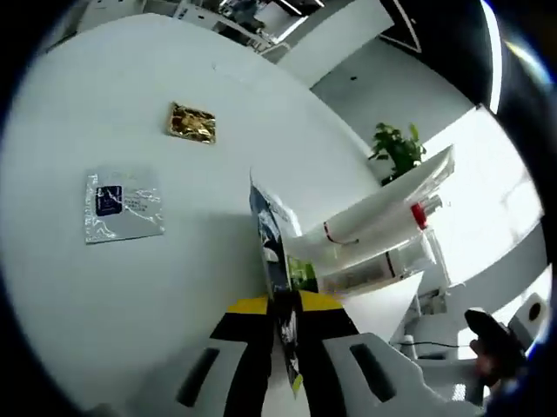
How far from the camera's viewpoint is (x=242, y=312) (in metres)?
0.081

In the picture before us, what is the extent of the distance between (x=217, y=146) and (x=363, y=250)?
8.41 inches

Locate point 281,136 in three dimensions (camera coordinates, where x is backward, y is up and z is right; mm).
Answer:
(-317, 129, -1)

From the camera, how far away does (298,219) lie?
0.733ft

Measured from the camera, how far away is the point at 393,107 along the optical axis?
2.041 metres

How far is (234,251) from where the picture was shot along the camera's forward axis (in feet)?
0.473

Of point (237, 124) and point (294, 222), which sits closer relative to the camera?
point (294, 222)

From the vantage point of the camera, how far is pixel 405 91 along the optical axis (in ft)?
6.159

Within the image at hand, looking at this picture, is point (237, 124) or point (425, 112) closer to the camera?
point (237, 124)

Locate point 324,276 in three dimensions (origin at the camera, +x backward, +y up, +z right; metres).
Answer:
(-0.198, -0.080, 0.049)

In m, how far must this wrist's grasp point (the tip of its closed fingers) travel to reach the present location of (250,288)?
0.029

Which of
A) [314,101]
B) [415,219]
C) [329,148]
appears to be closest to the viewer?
[415,219]

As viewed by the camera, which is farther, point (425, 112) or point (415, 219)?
point (425, 112)

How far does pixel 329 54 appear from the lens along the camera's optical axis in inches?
77.26

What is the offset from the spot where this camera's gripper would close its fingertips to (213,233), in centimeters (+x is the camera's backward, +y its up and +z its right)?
(-1.6, 3.0, -5.3)

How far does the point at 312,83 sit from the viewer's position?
8.115 ft

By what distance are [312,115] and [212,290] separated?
0.634 metres

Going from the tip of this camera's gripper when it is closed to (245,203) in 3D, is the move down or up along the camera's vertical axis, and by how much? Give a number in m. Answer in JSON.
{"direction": "up", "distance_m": 0.054}

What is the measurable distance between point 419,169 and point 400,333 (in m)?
1.634

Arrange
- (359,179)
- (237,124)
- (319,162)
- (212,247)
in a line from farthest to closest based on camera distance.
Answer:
(359,179) > (319,162) > (237,124) > (212,247)

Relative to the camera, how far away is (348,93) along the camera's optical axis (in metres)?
2.560

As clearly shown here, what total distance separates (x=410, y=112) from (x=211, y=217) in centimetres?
287.8

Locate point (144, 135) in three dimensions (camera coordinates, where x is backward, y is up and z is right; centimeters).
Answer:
(-13.1, 7.1, -13.3)

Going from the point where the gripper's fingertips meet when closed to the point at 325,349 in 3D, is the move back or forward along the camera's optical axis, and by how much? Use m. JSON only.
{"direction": "back", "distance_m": 0.075}

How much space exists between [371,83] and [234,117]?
10.436 ft

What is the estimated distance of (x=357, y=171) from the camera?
58.4 centimetres

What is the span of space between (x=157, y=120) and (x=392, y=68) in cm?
348.4
